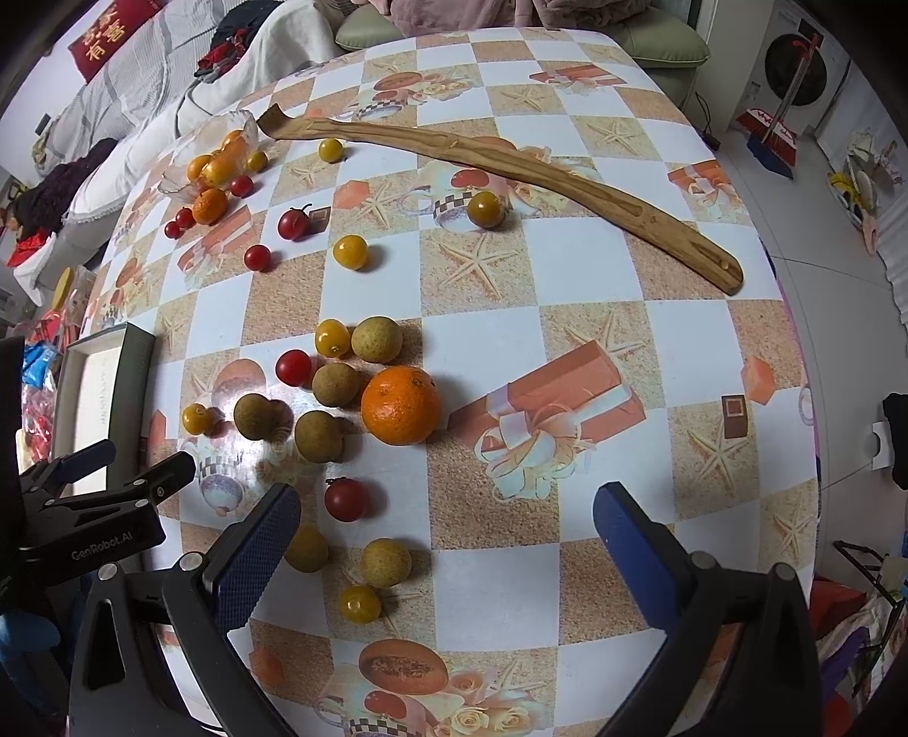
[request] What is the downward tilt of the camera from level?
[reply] 73°.
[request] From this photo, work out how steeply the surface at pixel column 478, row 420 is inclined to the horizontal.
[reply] 0°.
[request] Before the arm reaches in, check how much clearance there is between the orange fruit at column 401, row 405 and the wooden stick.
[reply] 14.3 centimetres.
